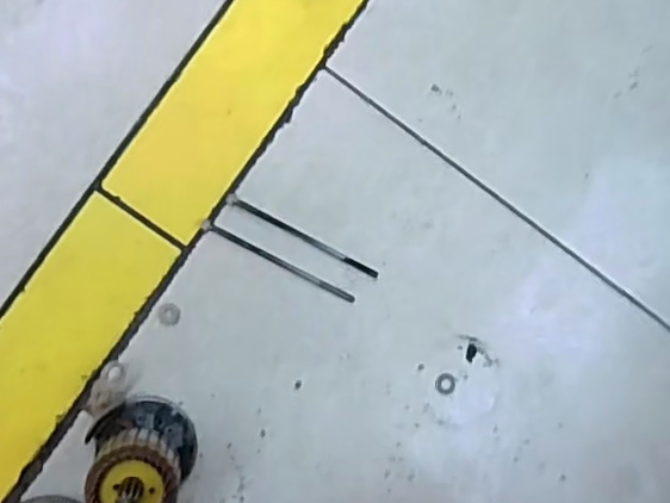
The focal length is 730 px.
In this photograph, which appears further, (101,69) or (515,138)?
(515,138)

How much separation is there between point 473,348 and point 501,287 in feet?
0.163

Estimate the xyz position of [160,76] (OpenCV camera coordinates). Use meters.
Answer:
(-0.122, -0.122, 0.501)

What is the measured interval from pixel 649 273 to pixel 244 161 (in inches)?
12.65

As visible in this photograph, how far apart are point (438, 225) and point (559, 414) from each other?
168mm

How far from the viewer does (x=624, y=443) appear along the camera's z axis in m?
0.564

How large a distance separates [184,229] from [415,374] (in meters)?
0.198

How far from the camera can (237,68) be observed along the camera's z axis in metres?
0.509

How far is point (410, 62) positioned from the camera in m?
0.533

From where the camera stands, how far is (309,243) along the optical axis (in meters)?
0.521

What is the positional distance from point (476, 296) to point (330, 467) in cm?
16.4

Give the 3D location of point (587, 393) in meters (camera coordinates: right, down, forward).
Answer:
(0.188, 0.106, 0.557)

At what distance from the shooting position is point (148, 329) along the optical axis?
506mm

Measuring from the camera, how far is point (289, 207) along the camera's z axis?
0.518 metres

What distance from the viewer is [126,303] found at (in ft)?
1.649

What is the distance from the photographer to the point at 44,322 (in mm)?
494

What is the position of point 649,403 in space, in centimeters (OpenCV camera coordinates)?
(23.9, 11.6, 56.9)

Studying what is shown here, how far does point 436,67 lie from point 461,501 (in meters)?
0.320

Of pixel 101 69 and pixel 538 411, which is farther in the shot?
pixel 538 411

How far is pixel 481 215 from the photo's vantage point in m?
0.543
